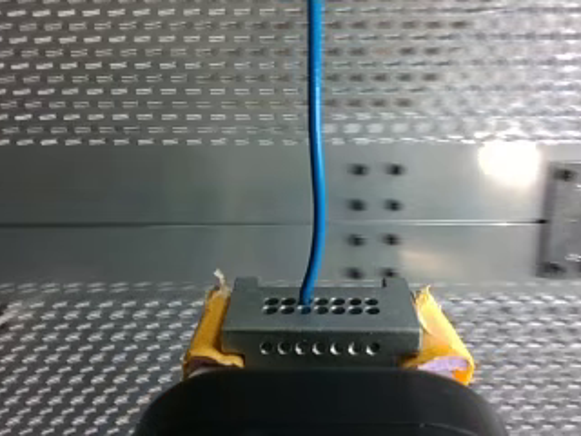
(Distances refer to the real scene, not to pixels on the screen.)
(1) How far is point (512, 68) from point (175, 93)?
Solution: 27 cm
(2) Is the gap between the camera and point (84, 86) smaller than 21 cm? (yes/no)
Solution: no
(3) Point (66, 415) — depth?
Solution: Estimated at 50 cm.
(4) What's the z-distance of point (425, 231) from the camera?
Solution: The depth is 46 cm.
